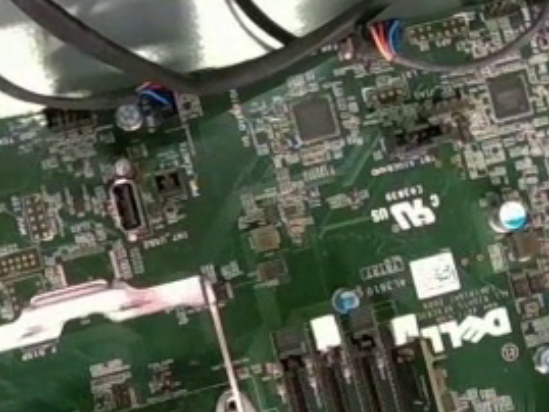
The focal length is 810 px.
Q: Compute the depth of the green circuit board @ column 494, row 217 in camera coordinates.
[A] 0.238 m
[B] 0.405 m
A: A
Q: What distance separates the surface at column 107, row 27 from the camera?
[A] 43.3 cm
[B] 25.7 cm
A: B
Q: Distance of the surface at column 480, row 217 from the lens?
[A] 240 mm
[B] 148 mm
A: A
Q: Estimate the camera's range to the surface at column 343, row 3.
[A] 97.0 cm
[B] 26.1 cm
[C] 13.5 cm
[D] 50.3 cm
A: B
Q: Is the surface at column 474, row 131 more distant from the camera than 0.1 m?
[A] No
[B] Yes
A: B
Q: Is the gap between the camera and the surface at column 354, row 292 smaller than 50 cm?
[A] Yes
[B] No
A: A
